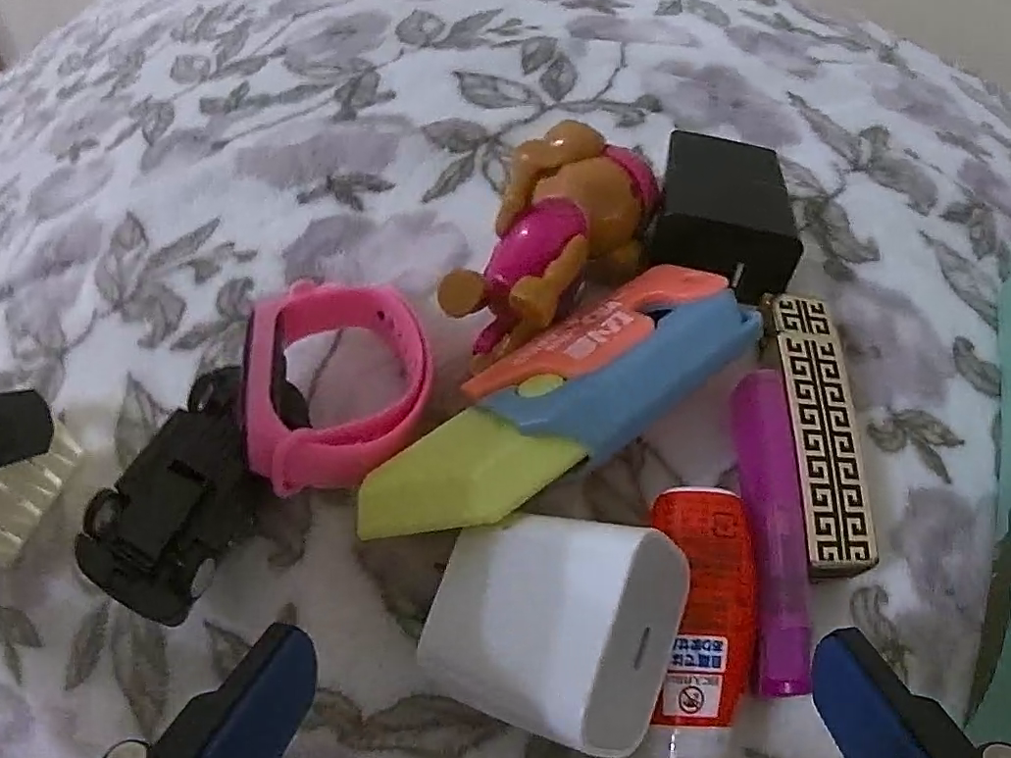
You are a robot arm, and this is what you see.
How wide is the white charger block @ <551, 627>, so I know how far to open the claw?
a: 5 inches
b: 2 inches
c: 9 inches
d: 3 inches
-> b
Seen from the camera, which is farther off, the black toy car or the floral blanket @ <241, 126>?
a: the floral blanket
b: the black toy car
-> a
